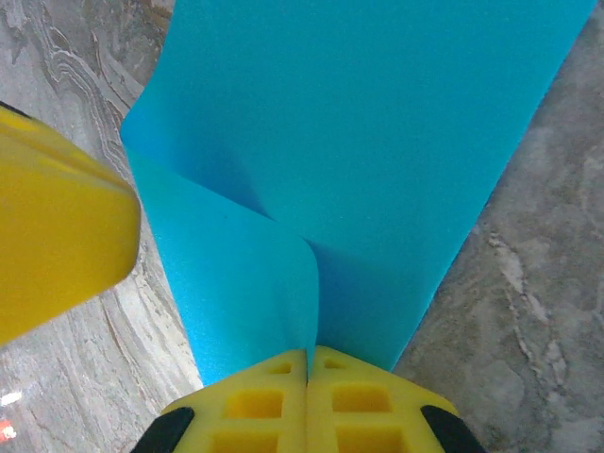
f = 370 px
depth of pixel (415,88): 2.8 in
farther one between pixel (404,427) and pixel (359,191): pixel (359,191)
pixel (404,427)–pixel (586,217) distance: 1.8 in
distance from camera to pixel (554,298): 2.6 in
nearer the camera, pixel (303,109) or pixel (586,217): pixel (586,217)
camera range to pixel (563,248): 2.5 in
range pixel (563,248) to pixel (359,191): 1.5 in
est. distance pixel (303,109) to pixel (415,88): 1.0 in
